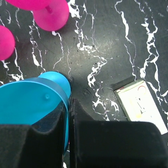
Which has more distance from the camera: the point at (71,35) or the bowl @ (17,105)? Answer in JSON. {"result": "point at (71,35)"}
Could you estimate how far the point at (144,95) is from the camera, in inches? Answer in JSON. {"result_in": 10.1}
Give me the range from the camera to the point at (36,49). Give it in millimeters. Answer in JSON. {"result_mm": 286}
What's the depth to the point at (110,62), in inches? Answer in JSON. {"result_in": 11.3}
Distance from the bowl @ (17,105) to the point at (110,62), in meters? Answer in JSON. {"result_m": 0.202}
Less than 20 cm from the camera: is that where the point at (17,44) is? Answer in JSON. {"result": false}
